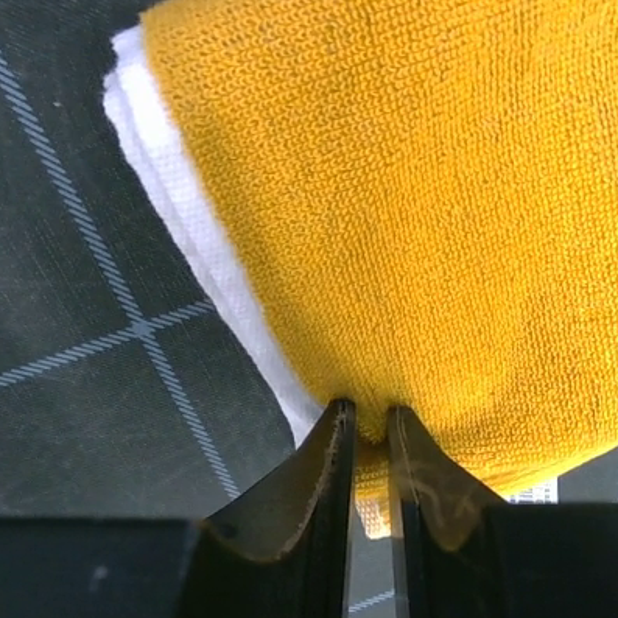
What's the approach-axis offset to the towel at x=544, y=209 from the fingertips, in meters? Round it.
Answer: about 0.02 meters
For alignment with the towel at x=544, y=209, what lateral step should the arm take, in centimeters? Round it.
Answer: right by 4 centimeters
